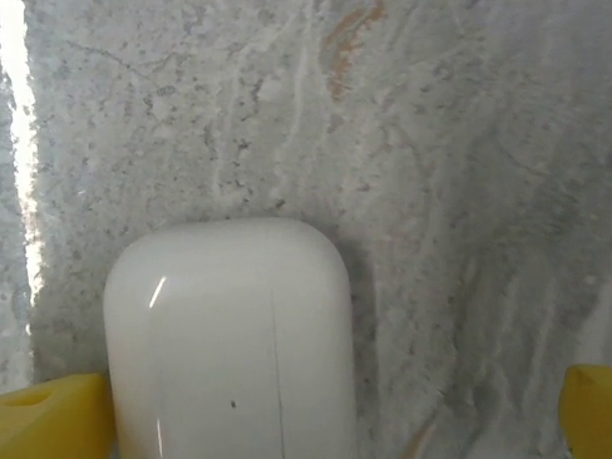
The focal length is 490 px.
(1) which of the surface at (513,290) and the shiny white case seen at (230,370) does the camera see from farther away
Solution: The surface at (513,290) is the more distant one.
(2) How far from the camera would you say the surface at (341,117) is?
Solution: Close to 100mm.
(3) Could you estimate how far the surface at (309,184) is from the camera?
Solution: The camera is 102mm from the surface at (309,184).
